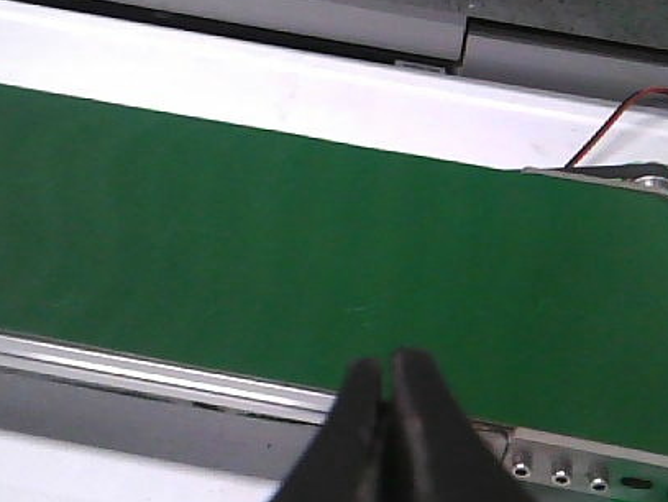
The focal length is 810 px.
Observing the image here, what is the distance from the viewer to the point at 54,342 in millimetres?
319

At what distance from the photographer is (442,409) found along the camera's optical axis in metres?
0.095

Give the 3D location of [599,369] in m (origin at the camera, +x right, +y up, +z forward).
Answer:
(0.105, -0.047, 0.319)

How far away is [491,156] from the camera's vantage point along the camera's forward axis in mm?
512

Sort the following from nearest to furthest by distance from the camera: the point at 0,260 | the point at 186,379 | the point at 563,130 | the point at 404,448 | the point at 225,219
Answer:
1. the point at 404,448
2. the point at 186,379
3. the point at 0,260
4. the point at 225,219
5. the point at 563,130

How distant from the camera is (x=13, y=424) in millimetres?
362

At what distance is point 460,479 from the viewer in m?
0.080

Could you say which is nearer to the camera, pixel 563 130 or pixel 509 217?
pixel 509 217

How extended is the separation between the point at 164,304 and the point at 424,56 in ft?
1.055

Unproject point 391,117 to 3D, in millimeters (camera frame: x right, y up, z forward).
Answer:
(38, 89, 535)

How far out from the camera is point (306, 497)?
79 millimetres

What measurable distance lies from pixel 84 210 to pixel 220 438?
0.117 meters

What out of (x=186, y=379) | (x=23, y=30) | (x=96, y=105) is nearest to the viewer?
(x=186, y=379)

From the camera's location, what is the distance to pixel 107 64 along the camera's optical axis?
0.557 m

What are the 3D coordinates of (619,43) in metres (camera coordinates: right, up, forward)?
(0.199, 0.144, 0.547)

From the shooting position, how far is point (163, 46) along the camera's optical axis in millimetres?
577

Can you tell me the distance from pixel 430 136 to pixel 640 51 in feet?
0.536

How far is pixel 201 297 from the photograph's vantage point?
0.336 meters

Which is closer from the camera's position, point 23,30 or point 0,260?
point 0,260

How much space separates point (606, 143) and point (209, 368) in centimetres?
33.3

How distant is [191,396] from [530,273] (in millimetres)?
153

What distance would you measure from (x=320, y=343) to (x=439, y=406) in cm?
22.9

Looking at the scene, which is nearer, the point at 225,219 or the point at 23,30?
the point at 225,219
